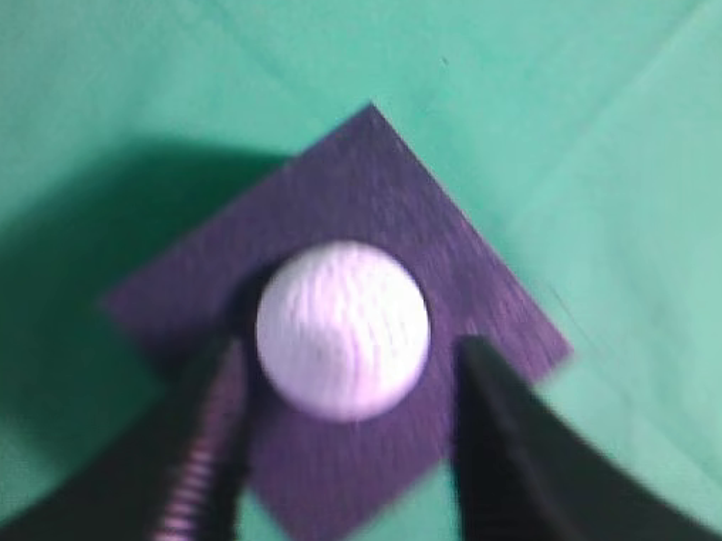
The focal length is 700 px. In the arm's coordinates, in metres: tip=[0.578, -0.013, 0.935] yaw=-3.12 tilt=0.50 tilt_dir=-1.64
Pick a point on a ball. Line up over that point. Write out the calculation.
Ball: pixel (341, 325)
Spot straight below the gripper: (335, 314)
Error right in the picture ≈ 0.001 m
Error up in the picture ≈ -0.003 m
Picture right, in the arm's axes = (cos(yaw), sin(yaw)) = (cos(-3.12), sin(-3.12)) = (-1.000, -0.022)
Picture up, in the arm's axes = (-sin(yaw), cos(yaw)) = (0.022, -1.000)
Move = error right * picture right + error up * picture up = 0.001 * (-1.000, -0.022) + (-0.003) * (0.022, -1.000) = (-0.001, 0.003) m
Goal = tip + move = (0.578, -0.013) + (-0.001, 0.003) = (0.577, -0.010) m
Length of the move = sqrt((-0.001)^2 + 0.003^2) = 0.003 m
Lined up to begin with (within 0.02 m)? 0.003 < 0.02, so yes
